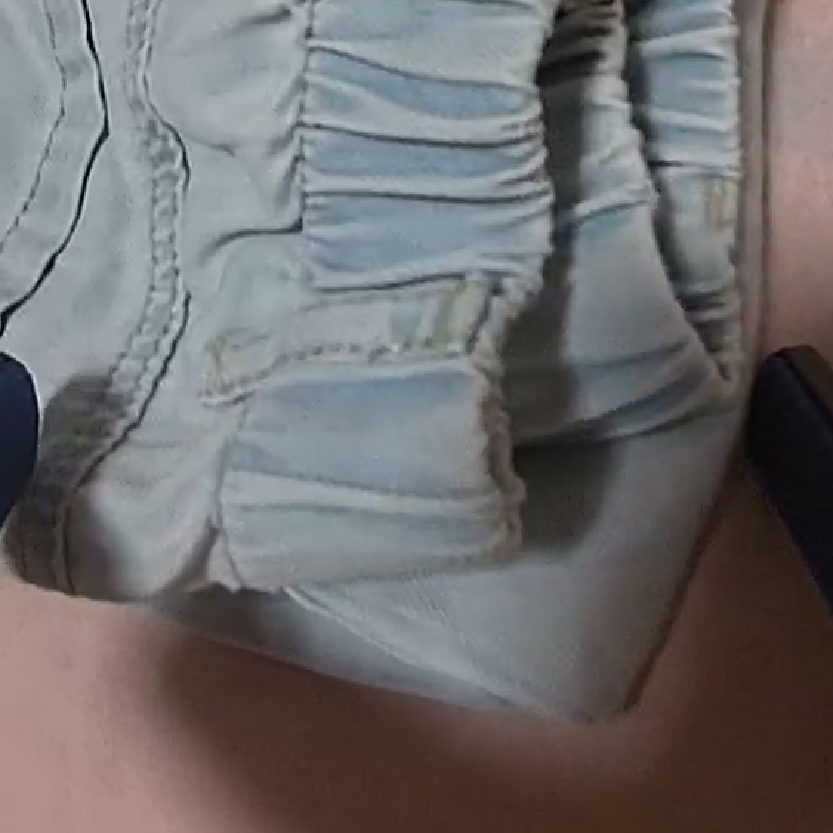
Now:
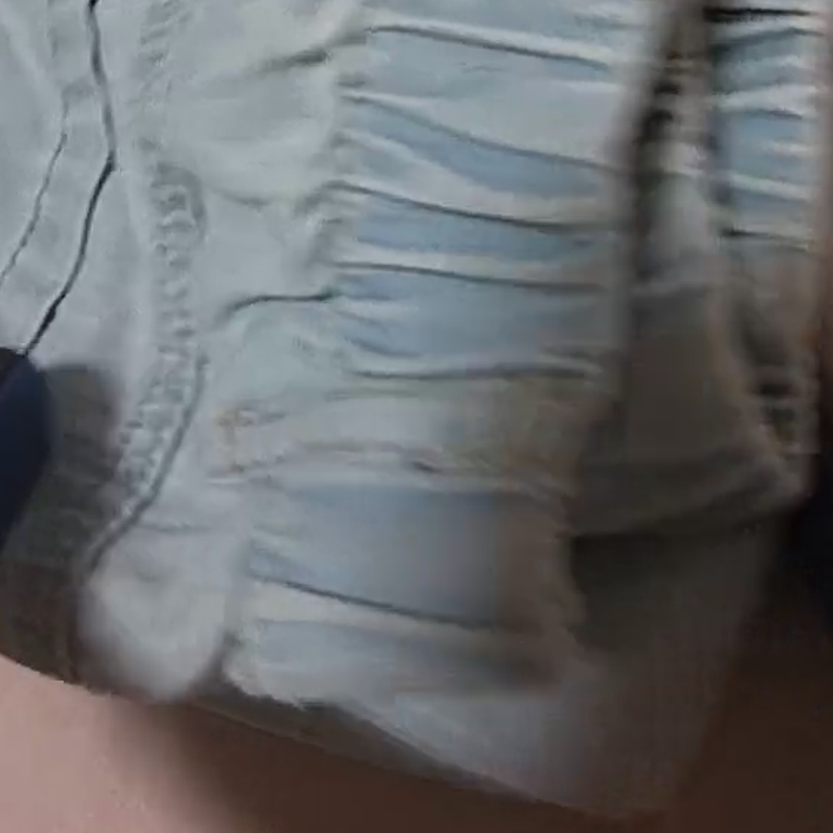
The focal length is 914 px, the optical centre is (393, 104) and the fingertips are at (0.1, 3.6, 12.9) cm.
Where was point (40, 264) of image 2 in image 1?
[41, 222]
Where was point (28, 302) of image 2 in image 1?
[30, 255]
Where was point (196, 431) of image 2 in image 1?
[183, 357]
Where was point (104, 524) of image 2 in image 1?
[98, 443]
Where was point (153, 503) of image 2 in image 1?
[142, 422]
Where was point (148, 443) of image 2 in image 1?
[136, 370]
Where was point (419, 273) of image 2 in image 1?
[371, 196]
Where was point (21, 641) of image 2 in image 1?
[23, 554]
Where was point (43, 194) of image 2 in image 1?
[44, 162]
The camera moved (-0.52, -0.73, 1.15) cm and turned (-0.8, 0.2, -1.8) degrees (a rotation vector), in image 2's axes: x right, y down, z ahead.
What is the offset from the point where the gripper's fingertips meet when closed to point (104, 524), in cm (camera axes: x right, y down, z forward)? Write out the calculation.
In image 1: (98, 443)
Lens distortion: too large to triangulate
Depth by eye ~ 11.4 cm
Right of the camera ~ -4.1 cm
Down from the camera ~ 5.9 cm
Offset = (right, down, depth) - fingertips = (-4.1, 5.9, 11.4) - (0.1, 3.6, 12.9) = (-4.2, 2.3, -1.5) cm
If I closed now, would that point be between the fingertips? no
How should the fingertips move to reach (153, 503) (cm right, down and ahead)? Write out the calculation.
In image 1: (142, 422)
Lens distortion: too large to triangulate
Depth by eye ~ 11.3 cm
Right of the camera ~ -3.3 cm
Down from the camera ~ 5.4 cm
Offset = (right, down, depth) - fingertips = (-3.3, 5.4, 11.3) - (0.1, 3.6, 12.9) = (-3.4, 1.8, -1.6) cm
If I closed now, would that point be between the fingertips? maybe
